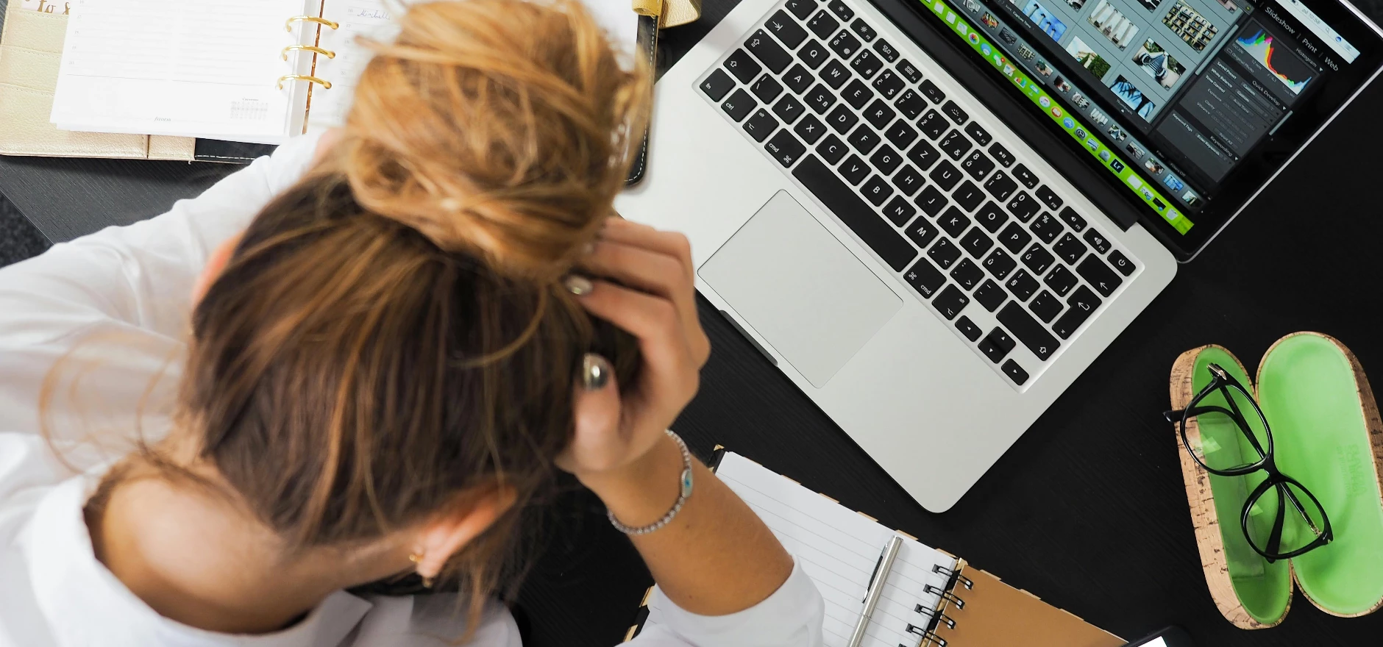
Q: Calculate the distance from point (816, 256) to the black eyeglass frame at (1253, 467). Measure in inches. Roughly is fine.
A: 11
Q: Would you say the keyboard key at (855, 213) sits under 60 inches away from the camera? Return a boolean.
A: True
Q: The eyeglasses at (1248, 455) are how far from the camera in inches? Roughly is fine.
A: 24
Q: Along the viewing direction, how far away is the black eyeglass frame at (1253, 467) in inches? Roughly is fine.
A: 22
